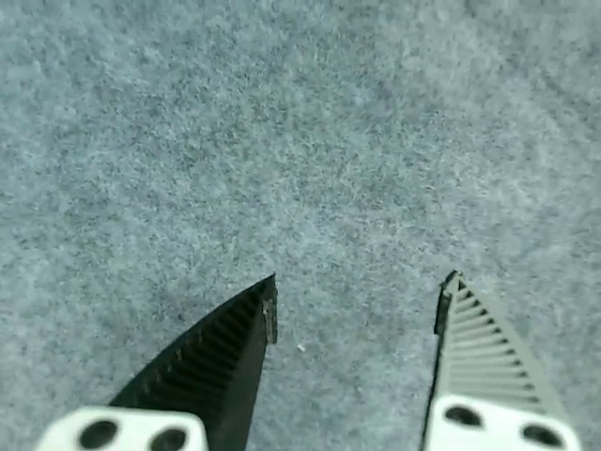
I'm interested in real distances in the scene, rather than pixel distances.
Between the point at column 205, row 62 and the point at column 530, row 262, the distance is 4.9 inches.
Relative to the camera, the point at column 401, row 258 sits at a depth of 5.7 inches.
The distance between the lens and the point at column 530, row 262 is 5.7 inches.
